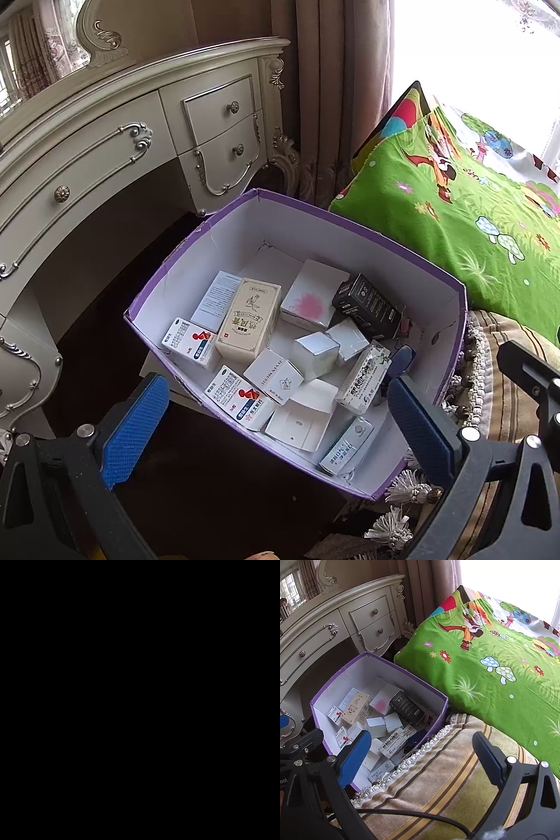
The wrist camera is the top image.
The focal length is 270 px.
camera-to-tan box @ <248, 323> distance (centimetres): 30.1
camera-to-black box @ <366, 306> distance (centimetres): 29.7
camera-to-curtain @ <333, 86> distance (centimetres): 54.3
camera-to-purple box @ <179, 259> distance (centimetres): 29.6
